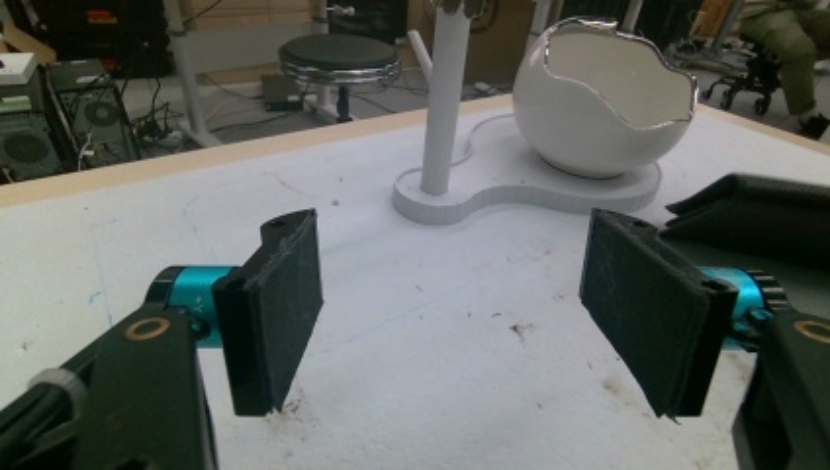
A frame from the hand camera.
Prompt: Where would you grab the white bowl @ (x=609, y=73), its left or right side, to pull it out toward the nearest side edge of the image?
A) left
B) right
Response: B

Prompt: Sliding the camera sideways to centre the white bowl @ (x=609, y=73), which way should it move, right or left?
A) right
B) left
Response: A

